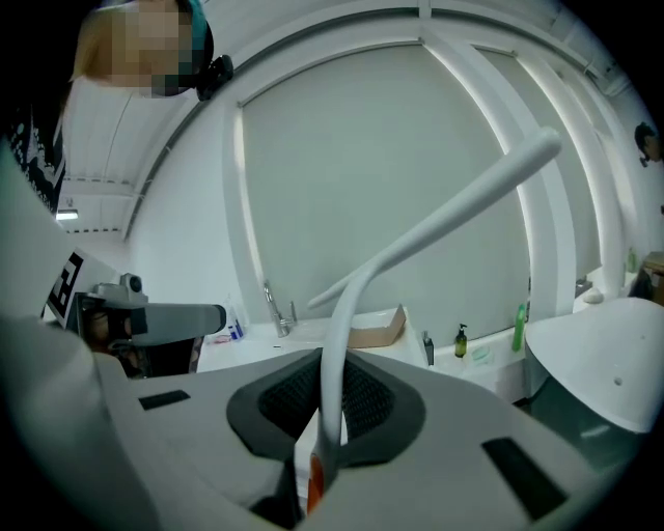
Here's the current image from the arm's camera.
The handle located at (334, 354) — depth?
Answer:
Looks like 3.4 inches.
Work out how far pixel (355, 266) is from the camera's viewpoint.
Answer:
About 30.1 inches.
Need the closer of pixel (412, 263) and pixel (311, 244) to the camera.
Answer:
Pretty sure it's pixel (412, 263).
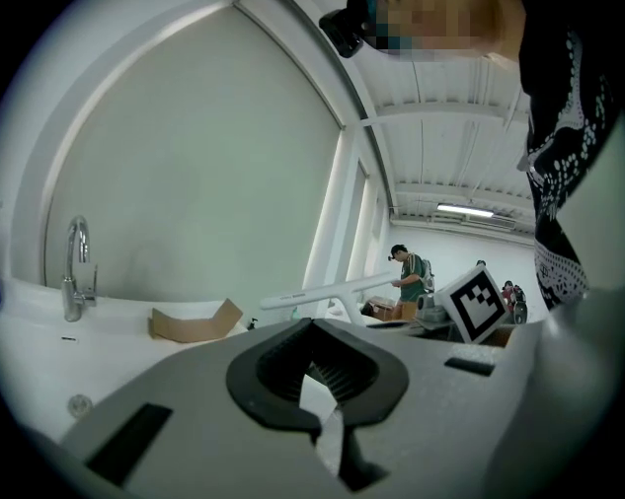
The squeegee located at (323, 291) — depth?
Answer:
Looks like 8.4 inches.
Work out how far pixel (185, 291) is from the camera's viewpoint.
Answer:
About 21.1 inches.
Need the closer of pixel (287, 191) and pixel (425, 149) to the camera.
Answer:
Pretty sure it's pixel (287, 191).
